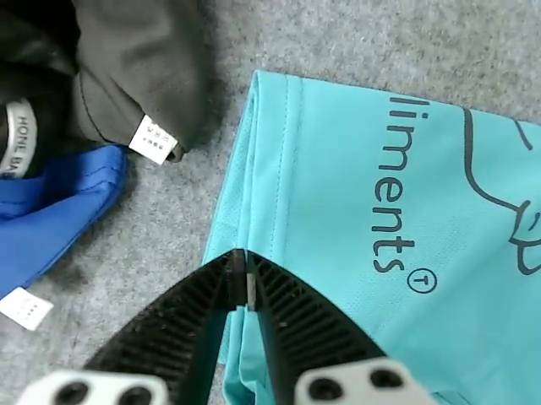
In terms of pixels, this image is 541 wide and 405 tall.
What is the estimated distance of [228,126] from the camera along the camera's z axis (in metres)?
0.176

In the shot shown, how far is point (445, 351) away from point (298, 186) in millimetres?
100

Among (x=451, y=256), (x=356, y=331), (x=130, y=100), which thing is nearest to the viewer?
(x=356, y=331)

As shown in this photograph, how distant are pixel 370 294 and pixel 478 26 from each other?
131 mm

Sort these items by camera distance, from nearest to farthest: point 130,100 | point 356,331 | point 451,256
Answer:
point 356,331 → point 130,100 → point 451,256

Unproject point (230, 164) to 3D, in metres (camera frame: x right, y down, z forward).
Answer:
(-0.014, -0.015, 0.174)

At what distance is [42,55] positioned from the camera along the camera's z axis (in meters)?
0.142

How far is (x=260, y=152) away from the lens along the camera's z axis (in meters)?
0.164

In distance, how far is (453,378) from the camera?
175 mm

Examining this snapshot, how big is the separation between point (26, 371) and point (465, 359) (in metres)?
0.206

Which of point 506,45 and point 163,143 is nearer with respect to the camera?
point 163,143

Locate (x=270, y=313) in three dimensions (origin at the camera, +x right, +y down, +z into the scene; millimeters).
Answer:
(3, 30, 99)

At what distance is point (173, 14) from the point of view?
0.418ft

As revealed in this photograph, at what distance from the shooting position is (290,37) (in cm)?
17.3

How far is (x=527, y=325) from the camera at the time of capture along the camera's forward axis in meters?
0.174

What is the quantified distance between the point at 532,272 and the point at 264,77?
0.146 m

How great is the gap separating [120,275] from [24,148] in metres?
0.071

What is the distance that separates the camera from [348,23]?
0.173m

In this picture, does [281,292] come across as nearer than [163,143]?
Yes

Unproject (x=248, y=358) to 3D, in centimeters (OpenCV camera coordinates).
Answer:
(-0.5, 7.1, 16.8)

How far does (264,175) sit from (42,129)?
88mm

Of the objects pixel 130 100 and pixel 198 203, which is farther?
pixel 198 203

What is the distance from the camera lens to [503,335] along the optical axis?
0.572 feet
